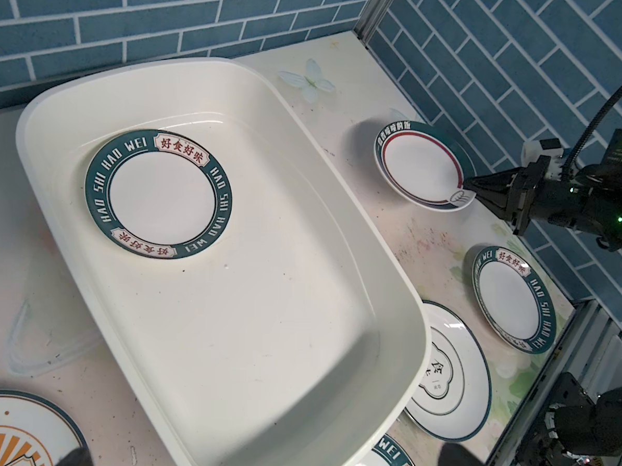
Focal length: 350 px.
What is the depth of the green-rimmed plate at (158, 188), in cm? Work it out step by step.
True span ≈ 17.2 cm
Edges: (86, 194), (231, 194)
Apparent span = 231 - 86 = 145 px
Depth = focal length × true span / apparent span = 350 × 17.2 / 145 = 41.5 cm
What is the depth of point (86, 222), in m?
0.409
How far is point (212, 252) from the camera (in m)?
0.452
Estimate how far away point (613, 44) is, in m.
0.547
